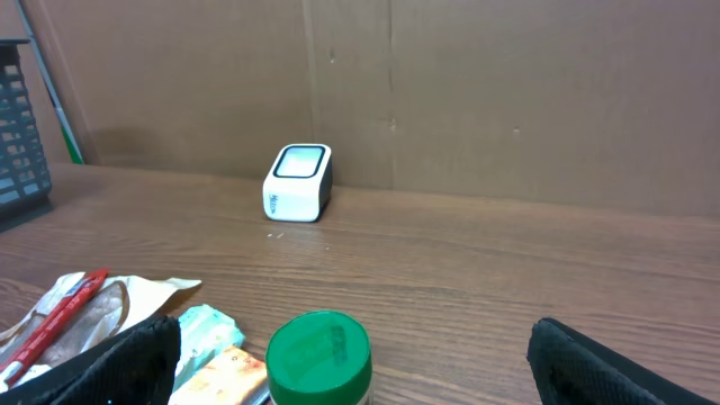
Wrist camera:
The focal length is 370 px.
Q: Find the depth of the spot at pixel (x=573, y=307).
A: About 36.3 cm
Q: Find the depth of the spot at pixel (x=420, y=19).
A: About 53.5 cm
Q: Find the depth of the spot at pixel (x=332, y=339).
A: About 23.4 cm
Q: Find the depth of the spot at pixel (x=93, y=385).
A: About 6.5 cm
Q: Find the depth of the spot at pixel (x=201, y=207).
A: About 63.0 cm
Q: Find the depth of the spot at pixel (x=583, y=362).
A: About 7.3 cm
